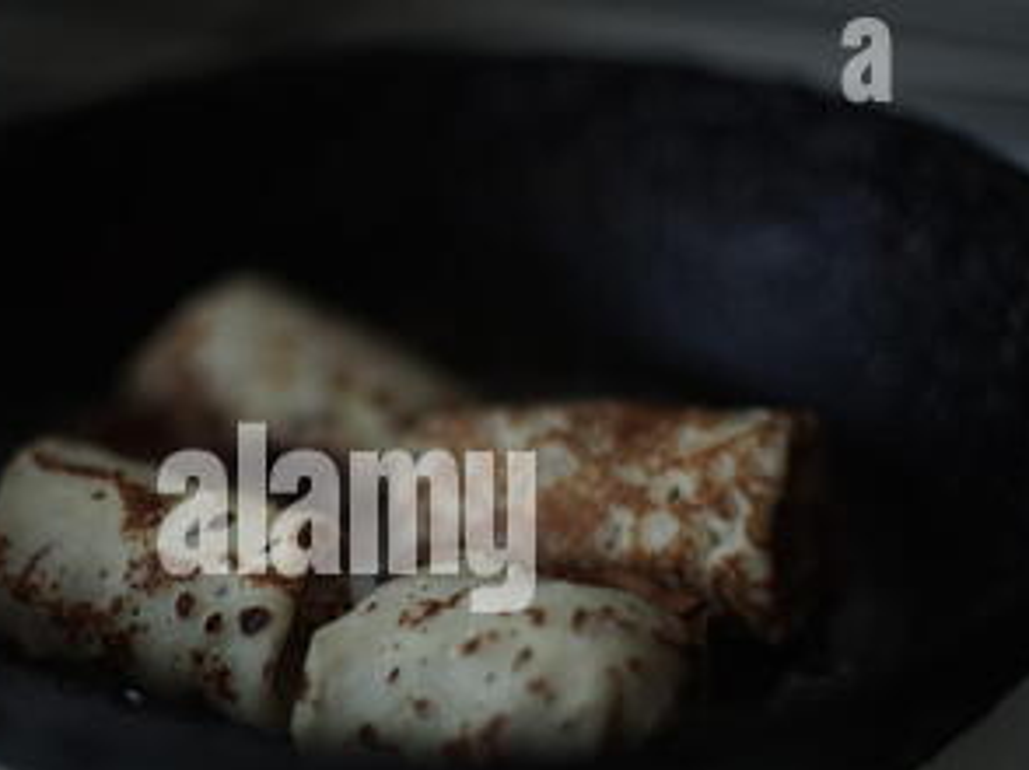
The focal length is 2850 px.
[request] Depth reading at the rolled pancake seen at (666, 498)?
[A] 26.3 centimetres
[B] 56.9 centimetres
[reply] B
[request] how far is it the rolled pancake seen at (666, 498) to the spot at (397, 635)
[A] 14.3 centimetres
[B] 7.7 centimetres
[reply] B
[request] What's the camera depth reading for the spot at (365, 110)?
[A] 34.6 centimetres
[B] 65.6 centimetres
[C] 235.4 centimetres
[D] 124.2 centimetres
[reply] B
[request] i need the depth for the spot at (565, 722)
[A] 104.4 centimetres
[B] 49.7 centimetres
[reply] B
